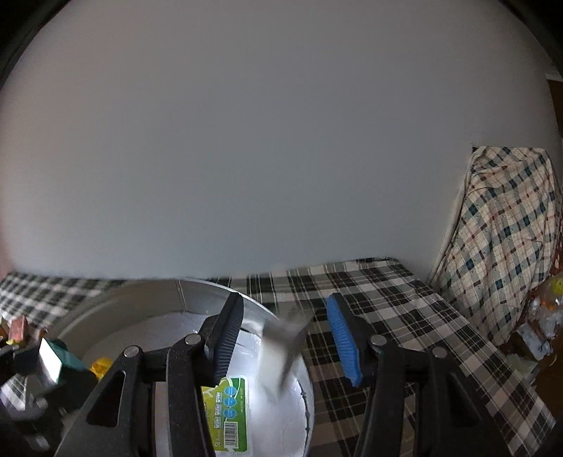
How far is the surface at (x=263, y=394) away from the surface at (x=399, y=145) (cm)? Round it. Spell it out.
forty-two centimetres

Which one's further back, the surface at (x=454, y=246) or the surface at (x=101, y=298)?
the surface at (x=454, y=246)

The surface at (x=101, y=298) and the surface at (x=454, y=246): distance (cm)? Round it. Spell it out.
sixty-nine centimetres

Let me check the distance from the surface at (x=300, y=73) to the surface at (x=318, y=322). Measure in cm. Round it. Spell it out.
thirty-six centimetres

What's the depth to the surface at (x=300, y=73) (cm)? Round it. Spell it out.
twenty-six centimetres

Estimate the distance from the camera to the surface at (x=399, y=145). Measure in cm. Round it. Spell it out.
thirty-three centimetres

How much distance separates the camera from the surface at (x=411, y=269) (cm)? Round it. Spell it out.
forty-five centimetres

